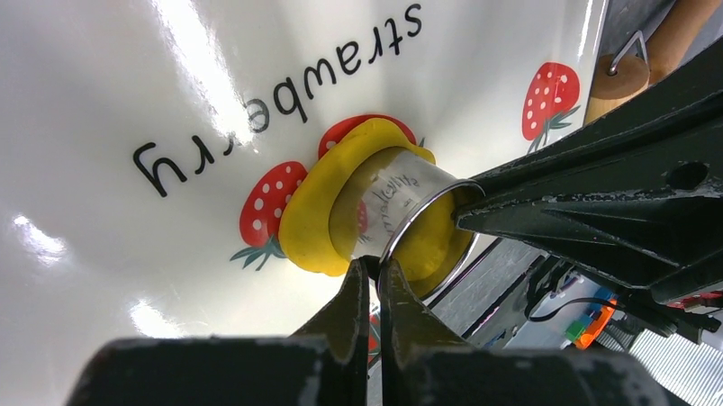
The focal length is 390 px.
For alignment with the tray located at (130, 90), the direction of travel is left.
For alignment with the dough located at (303, 217), the direction of travel is left.
Measured along the approach axis, the fingertips are short of the dough located at (303, 217) by 1.2 centimeters.
